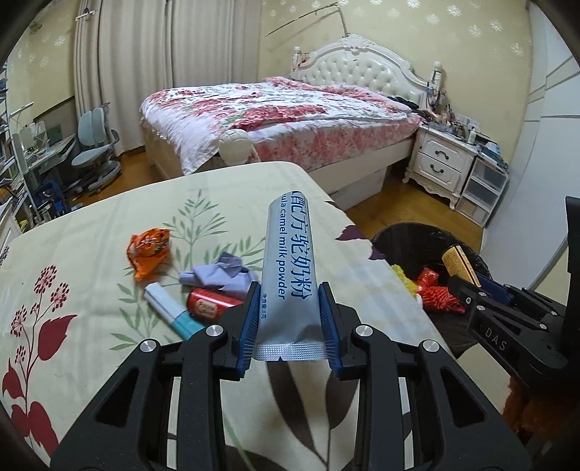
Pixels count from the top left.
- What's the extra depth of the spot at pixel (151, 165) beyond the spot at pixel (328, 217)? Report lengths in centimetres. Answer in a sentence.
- With the spot at pixel (328, 217) set to zero depth, the spot at pixel (151, 165) sits at 157.4 cm.
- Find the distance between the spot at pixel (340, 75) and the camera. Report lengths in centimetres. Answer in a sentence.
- The distance between the lens and the spot at pixel (340, 75) is 199.4 cm.
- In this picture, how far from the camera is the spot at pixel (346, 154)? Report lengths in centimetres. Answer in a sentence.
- Relative to the camera, the spot at pixel (346, 154) sits at a depth of 97.0 cm.
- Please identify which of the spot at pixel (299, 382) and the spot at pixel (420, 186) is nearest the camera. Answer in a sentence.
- Of the spot at pixel (299, 382) and the spot at pixel (420, 186), the one in front from the camera's view is the spot at pixel (299, 382).
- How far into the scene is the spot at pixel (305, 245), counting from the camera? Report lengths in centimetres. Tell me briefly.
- The depth of the spot at pixel (305, 245) is 11.6 cm.
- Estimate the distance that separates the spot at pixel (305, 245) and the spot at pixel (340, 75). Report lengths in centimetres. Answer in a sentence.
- Going straight from the spot at pixel (305, 245) to the spot at pixel (340, 75) covers 263.5 cm.
